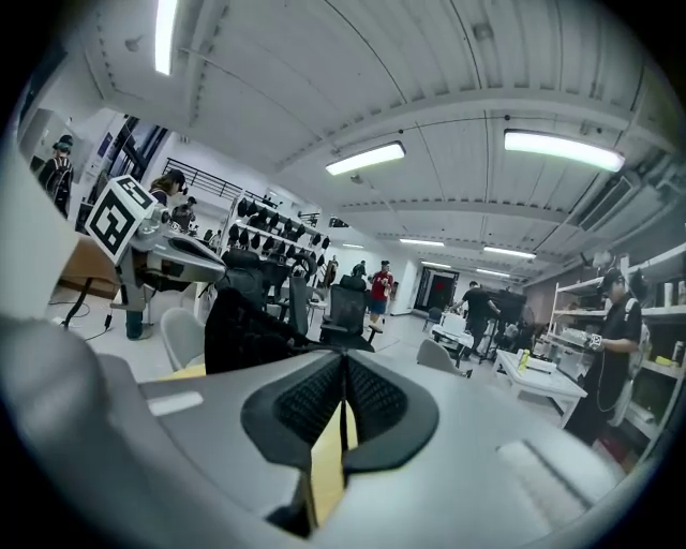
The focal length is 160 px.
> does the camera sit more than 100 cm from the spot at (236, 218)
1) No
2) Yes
2
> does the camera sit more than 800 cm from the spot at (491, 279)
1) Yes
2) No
2
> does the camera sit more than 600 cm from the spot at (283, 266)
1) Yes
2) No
2
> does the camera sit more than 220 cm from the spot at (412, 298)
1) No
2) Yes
2
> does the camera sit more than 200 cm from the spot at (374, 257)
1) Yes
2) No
1
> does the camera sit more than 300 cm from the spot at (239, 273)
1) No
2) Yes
1
